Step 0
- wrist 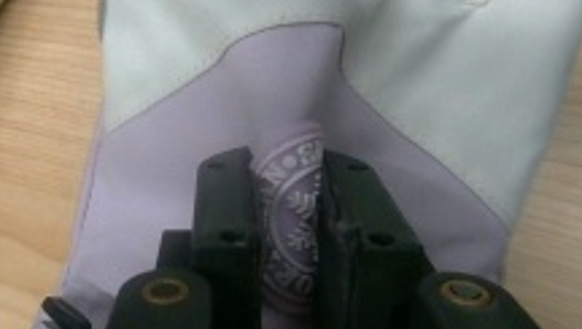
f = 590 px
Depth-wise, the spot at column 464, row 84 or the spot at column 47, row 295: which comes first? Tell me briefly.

The closer one is the spot at column 464, row 84.

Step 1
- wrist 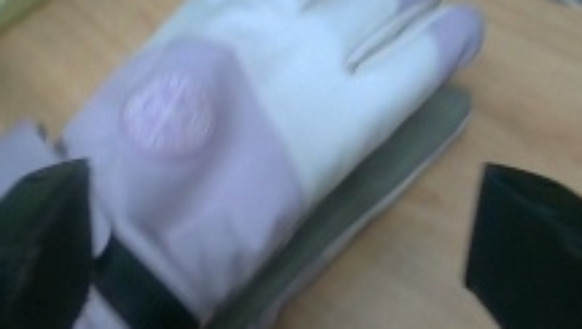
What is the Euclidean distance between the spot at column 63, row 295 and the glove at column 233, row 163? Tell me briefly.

They're about 0.102 m apart.

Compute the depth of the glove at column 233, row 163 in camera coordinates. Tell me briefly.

The camera is 0.179 m from the glove at column 233, row 163.

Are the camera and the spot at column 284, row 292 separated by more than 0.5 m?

no

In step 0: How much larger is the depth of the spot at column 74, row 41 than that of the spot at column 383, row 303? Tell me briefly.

Estimated 0.126 m.

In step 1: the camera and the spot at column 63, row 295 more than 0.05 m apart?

yes

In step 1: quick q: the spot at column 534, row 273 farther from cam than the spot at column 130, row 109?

no

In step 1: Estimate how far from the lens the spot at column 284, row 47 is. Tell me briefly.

Around 0.200 m.

